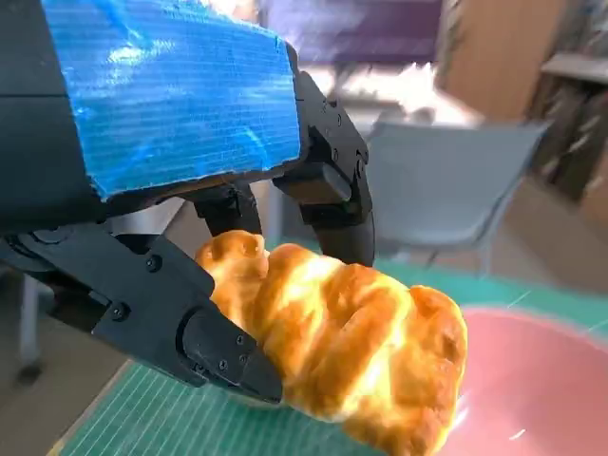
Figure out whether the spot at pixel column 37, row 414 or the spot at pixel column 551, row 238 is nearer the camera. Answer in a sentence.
Of the spot at pixel column 551, row 238 and the spot at pixel column 37, row 414, the shallower in depth is the spot at pixel column 37, row 414.

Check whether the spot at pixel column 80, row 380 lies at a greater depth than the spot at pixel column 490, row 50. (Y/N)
N

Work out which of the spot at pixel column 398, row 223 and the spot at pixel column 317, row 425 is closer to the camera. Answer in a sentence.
In the comparison between the spot at pixel column 398, row 223 and the spot at pixel column 317, row 425, the closer to the camera is the spot at pixel column 317, row 425.

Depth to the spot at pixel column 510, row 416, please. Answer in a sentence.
In camera coordinates, the spot at pixel column 510, row 416 has a depth of 0.299 m.

